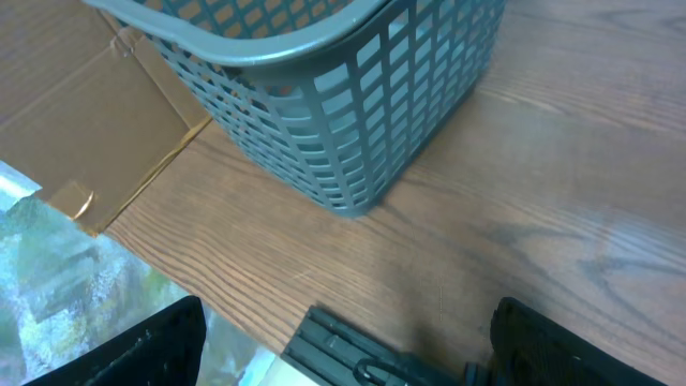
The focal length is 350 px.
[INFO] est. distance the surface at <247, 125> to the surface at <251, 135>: 24 millimeters.
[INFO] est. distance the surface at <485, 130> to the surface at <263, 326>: 383 millimeters.
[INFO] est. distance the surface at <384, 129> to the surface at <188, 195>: 340 millimeters.
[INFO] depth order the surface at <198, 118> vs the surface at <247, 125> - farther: The surface at <198, 118>.
